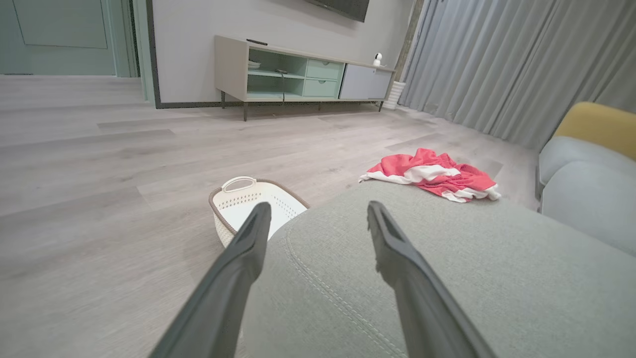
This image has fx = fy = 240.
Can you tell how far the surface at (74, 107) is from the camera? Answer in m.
1.452 meters or so.

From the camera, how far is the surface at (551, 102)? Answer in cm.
275.9 centimeters, roughly.

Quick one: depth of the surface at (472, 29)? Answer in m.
3.072 meters or so.

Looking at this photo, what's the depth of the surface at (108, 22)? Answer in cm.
I'd estimate 197.7 centimeters.

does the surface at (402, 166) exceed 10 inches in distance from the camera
Yes.

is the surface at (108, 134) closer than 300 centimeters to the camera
Yes.

